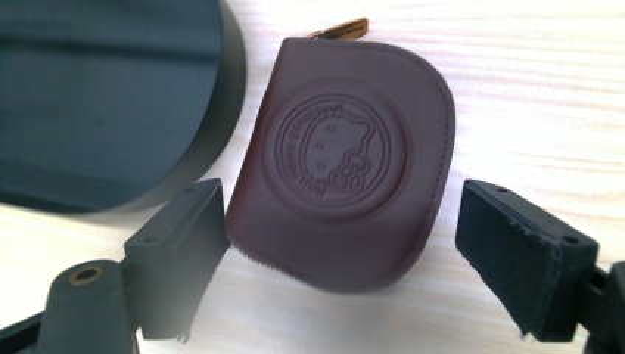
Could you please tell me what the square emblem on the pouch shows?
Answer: The emblem is actually round, and it shows a cat's face with a bow.
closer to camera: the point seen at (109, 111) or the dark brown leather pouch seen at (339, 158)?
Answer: That's the dark brown leather pouch.
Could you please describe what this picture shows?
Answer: A dark brown zipped pouch with an embossed round cat-face emblem lies between the black jaws of a gripper, with a dark, round-edged object beside it.
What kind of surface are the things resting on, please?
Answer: They are resting on a pale surface with a light wood grain.
